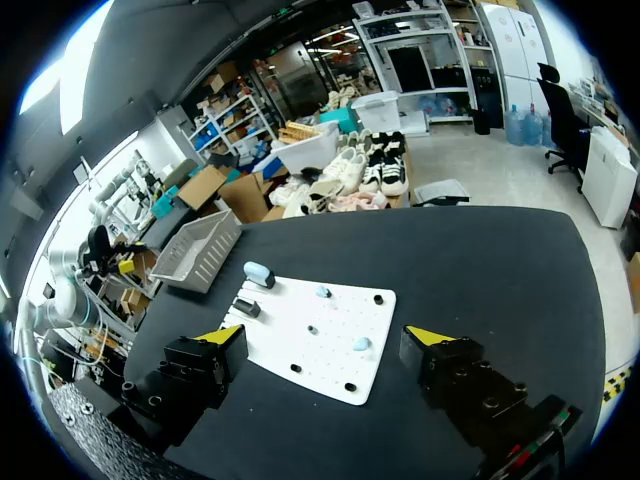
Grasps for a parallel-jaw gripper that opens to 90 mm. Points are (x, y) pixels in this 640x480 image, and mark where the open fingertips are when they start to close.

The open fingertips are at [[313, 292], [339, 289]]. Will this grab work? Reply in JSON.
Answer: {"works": true}

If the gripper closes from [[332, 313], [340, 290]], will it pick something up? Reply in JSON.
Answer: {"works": false, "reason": "misses"}

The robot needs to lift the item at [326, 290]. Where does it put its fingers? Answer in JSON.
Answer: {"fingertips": [[322, 305], [328, 284]]}

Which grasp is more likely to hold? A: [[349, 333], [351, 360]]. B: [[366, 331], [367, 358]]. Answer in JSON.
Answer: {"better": "B", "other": "slips"}

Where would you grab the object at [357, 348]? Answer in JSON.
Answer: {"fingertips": [[361, 331], [361, 359]]}

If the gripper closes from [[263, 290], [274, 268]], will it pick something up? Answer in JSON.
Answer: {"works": true}

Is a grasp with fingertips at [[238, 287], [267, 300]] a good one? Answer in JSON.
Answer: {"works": false, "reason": "misses"}

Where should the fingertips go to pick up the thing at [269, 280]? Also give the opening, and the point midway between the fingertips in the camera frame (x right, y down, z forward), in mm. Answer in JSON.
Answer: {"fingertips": [[252, 292], [269, 263]], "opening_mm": 65, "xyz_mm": [-115, 49, 369]}

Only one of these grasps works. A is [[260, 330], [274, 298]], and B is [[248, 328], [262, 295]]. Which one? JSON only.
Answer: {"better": "B", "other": "misses"}

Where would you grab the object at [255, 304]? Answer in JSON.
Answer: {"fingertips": [[242, 320], [258, 300]]}

